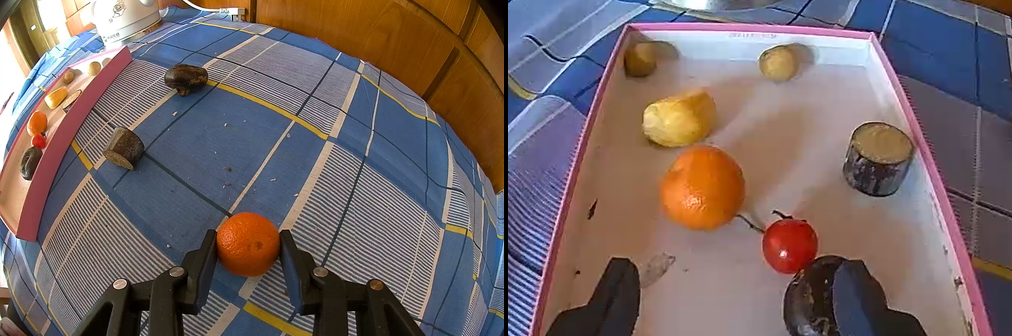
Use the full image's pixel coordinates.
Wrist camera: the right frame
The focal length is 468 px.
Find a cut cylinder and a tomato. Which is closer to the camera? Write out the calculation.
Cut cylinder: pixel (877, 159), depth: about 24.6 cm
Tomato: pixel (790, 243), depth: about 21.1 cm
Depths: 21.1 < 24.6
Closer to the camera: tomato
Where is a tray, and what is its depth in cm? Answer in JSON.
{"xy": [888, 229], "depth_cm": 24.5}
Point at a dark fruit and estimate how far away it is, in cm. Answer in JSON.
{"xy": [810, 304], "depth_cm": 18.2}
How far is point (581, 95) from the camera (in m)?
0.309
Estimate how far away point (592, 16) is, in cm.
40.3
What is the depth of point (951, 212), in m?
0.217
